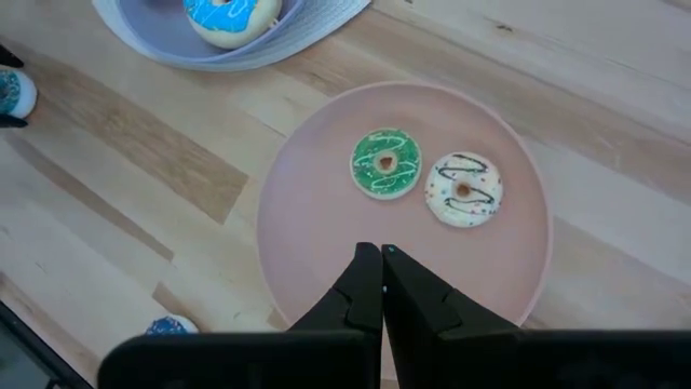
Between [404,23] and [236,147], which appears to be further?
[236,147]

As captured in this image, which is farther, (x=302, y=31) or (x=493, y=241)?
(x=302, y=31)

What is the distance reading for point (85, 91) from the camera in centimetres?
33.6

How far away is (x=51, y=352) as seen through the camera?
1.050ft

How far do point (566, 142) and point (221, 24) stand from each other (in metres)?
0.262

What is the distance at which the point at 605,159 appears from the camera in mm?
229

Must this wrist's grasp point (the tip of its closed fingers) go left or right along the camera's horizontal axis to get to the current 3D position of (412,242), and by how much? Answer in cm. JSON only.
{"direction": "right", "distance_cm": 3.6}

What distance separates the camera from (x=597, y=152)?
23.0 centimetres

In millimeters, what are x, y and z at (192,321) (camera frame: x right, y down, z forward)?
(-127, 103, 289)

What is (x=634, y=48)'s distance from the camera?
230 millimetres

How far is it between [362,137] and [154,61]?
21.7 centimetres

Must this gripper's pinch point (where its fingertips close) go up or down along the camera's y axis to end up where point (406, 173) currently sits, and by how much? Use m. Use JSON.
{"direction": "up", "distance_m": 0.035}

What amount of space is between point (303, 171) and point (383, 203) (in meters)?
0.065

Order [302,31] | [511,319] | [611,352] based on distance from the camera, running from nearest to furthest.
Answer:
[611,352]
[511,319]
[302,31]

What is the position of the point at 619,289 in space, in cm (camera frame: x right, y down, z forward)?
(17.4, 5.8, 22.1)

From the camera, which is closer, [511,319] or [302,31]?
[511,319]

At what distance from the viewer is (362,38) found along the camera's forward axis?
0.902 feet

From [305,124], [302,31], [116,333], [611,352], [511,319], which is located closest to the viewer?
[611,352]

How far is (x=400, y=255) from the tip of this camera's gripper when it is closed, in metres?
0.014

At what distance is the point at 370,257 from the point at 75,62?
39.9cm

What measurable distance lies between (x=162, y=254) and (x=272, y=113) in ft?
0.505

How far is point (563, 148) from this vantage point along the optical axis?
235 millimetres

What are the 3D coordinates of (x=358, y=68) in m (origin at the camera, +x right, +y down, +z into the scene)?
(0.010, -0.101, 0.274)

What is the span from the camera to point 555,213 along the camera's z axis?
233mm

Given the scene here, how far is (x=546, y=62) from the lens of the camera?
24.2 cm

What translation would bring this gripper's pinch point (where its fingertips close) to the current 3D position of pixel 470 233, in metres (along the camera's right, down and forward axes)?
(0.073, 0.006, 0.126)

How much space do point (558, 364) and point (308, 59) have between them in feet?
0.934
